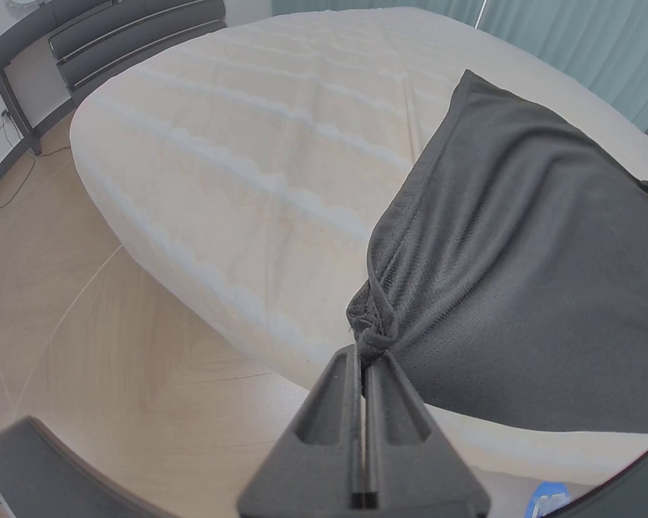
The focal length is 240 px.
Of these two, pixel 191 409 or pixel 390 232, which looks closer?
pixel 390 232

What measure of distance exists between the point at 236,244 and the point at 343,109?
0.544ft

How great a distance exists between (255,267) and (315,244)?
38 mm

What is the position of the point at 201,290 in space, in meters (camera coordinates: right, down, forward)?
(-0.082, 0.022, 0.157)

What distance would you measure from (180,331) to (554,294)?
0.655 metres

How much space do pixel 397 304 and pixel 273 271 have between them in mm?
72

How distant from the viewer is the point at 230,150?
177 mm

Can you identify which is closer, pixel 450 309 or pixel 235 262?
pixel 450 309

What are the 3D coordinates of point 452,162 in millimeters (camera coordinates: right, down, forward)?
(101, -76, 163)

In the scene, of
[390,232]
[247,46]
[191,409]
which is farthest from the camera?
[191,409]

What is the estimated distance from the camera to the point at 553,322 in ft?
0.354

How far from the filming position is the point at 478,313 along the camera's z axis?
4.60 inches

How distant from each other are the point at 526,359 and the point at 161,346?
66.1 cm

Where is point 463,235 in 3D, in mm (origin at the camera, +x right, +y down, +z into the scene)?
(88, -13, 136)

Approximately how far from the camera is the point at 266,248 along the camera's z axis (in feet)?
0.476

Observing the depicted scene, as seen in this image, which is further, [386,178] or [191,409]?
[191,409]

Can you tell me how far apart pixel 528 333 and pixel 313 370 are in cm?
12.8

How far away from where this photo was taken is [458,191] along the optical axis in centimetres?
15.0

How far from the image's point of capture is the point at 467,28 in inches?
23.02

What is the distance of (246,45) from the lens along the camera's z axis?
304 mm

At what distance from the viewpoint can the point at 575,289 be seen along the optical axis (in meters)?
0.112

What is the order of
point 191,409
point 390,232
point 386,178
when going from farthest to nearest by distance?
point 191,409 → point 386,178 → point 390,232

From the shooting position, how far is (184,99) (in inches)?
8.51
